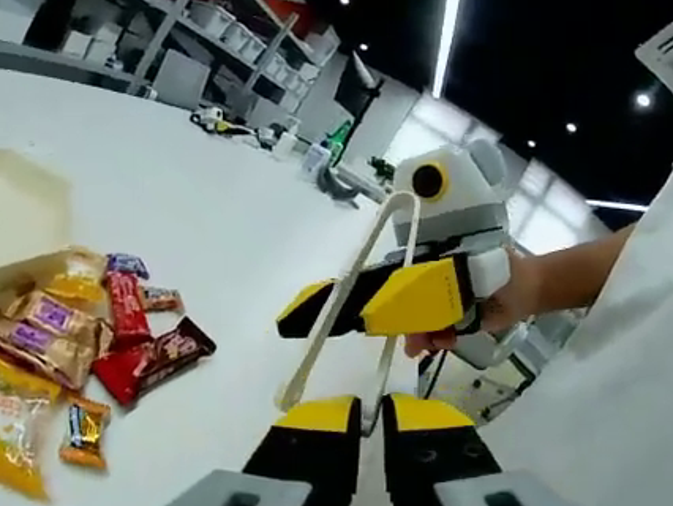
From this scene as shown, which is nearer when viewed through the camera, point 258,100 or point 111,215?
point 111,215

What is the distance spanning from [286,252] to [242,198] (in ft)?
0.651

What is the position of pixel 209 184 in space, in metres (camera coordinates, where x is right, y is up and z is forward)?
(-0.249, 0.132, 0.609)

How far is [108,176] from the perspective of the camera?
391 mm

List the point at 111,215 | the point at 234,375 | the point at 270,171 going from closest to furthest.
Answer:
1. the point at 234,375
2. the point at 111,215
3. the point at 270,171

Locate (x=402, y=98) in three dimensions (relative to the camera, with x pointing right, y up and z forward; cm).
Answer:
(112.5, 275.4, 544.5)

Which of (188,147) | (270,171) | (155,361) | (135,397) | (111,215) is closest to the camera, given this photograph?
(135,397)

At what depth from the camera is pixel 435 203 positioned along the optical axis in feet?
0.708

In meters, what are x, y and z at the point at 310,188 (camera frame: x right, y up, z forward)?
(-0.093, 0.222, 1.153)

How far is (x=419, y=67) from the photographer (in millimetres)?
5076

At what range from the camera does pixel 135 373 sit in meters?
0.171

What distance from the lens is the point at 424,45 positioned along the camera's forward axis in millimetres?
4256

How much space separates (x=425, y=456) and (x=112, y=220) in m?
0.381

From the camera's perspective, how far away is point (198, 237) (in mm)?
405

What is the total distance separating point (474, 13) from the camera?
2.880 meters

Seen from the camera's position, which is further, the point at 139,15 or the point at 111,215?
the point at 139,15

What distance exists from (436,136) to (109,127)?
5669 mm

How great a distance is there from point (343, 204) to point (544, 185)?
5.411 metres

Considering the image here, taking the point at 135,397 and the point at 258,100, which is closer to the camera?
the point at 135,397

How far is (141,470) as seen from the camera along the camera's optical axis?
12.8 cm

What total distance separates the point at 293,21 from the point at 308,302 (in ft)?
13.156

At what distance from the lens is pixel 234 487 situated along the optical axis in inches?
2.12

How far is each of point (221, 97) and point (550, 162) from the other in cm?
547.6
